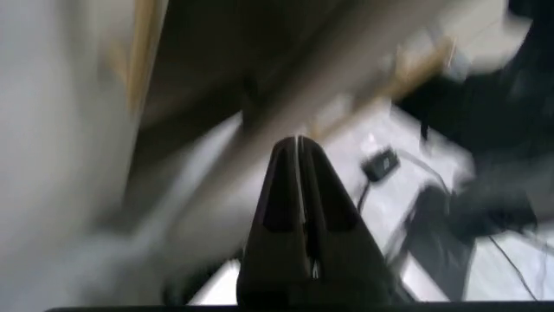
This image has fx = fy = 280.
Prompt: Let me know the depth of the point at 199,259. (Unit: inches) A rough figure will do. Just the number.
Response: 27

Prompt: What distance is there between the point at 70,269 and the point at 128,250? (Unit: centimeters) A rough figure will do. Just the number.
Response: 11

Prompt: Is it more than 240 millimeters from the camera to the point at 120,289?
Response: Yes.

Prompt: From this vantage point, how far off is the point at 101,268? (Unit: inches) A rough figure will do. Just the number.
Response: 23

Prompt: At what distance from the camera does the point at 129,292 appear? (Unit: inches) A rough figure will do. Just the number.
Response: 23

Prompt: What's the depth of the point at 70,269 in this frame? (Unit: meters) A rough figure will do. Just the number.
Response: 0.54

